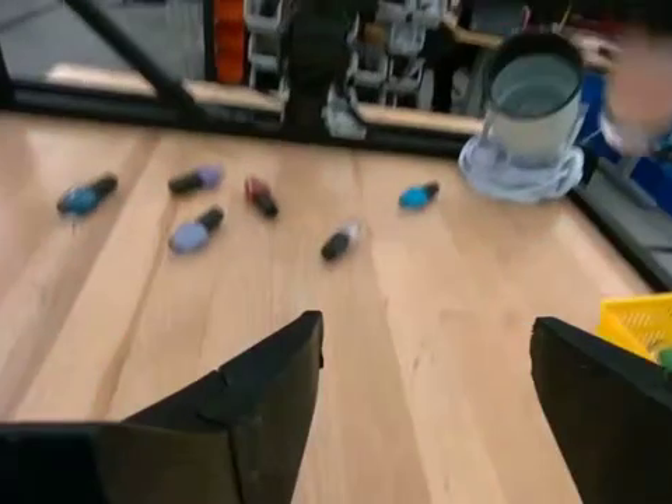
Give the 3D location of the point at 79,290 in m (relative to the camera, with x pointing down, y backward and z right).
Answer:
(0.029, -0.359, -0.192)

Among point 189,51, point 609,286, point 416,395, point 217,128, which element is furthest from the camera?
point 189,51

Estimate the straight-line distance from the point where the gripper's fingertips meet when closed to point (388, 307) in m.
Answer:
0.28

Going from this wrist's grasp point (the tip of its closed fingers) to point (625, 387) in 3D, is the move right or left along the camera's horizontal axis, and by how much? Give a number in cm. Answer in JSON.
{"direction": "right", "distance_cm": 2.4}

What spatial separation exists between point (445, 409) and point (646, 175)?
3161 mm

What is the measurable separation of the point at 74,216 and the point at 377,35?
6.929 ft

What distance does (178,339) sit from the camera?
13.06 inches

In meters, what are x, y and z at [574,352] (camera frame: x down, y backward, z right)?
(0.018, -0.080, 0.044)

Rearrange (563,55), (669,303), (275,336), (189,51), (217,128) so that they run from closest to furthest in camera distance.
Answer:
(275,336) → (669,303) → (563,55) → (217,128) → (189,51)

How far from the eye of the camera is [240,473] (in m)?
0.06

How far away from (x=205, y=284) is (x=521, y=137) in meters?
0.39

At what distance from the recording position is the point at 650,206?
8.634 ft

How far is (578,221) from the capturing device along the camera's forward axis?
554 millimetres

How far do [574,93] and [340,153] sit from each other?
294mm

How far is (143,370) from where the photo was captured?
12.14 inches

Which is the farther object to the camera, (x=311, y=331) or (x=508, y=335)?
(x=508, y=335)

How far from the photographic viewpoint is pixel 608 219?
54.5cm

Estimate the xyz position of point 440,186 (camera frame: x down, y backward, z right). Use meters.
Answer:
(-0.085, -0.581, 0.136)

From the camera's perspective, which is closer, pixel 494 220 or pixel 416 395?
pixel 416 395

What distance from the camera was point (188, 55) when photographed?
8.767 ft

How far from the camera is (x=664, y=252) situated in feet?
7.31

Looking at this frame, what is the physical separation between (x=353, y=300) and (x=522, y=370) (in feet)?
0.48

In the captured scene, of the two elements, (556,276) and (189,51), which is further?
(189,51)

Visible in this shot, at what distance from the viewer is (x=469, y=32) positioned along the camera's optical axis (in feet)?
6.42

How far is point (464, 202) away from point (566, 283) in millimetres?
164

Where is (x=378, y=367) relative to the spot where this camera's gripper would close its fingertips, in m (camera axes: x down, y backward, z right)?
(0.065, -0.223, 0.011)

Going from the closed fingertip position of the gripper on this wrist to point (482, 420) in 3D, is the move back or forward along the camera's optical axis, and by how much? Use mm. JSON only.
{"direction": "forward", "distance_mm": 196}
